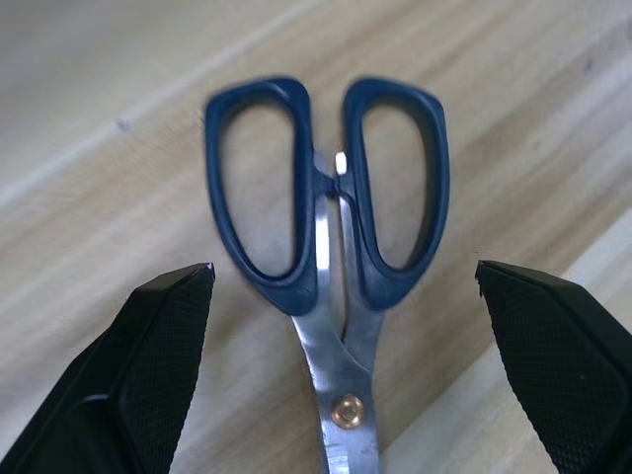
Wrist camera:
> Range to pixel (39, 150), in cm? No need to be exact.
14 centimeters
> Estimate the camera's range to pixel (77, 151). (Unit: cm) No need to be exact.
14 centimeters
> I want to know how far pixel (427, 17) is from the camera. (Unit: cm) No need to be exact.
17 centimeters
